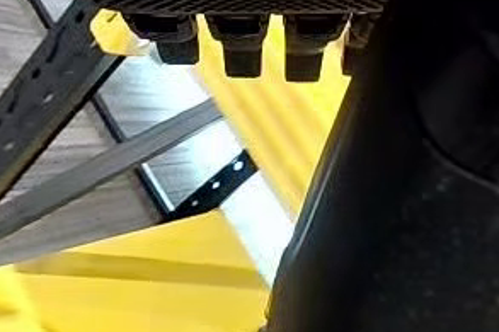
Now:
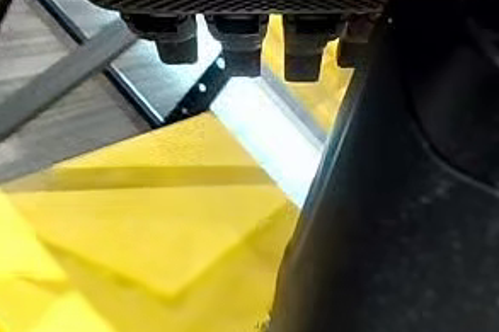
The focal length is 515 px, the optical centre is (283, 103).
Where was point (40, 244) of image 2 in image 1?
[40, 327]
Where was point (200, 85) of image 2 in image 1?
[213, 182]
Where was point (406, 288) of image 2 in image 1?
on the gripper
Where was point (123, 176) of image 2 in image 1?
[127, 266]
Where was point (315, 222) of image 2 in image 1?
on the gripper
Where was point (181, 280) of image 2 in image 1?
out of view
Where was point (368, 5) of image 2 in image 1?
on the gripper
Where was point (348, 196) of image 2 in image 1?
on the gripper
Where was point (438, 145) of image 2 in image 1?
on the gripper
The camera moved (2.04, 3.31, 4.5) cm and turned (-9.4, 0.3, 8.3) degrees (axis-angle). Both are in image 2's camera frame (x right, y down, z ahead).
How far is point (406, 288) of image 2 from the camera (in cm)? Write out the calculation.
Match in image 1: it moves with the camera, so can't triangulate
Estimated depth ~ 7.8 cm
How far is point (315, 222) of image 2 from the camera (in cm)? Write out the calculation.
Match in image 1: it moves with the camera, so can't triangulate
Estimated depth ~ 8.9 cm
